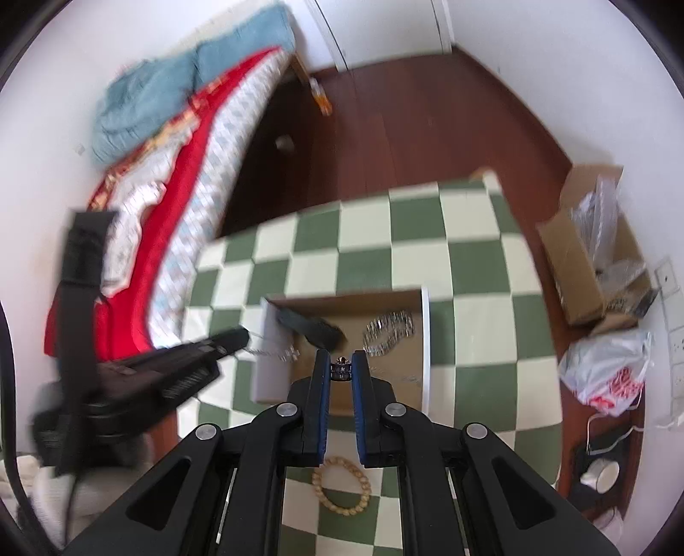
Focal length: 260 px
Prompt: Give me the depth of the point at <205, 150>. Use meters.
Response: 0.627

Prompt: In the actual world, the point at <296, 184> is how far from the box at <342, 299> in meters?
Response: 0.971

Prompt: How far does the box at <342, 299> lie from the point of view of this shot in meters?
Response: 0.274

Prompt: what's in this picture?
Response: A wrist-camera view of a gripper over an open box holding a dark object and a chain-like item on a green and white checkered surface, with a beaded bracelet nearby, a bed to the left and a cardboard box and plastic bag on the floor to the right.

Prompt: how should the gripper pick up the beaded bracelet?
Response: Pinch the beads gently from above.

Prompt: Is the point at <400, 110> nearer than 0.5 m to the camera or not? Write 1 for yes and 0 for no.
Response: 0

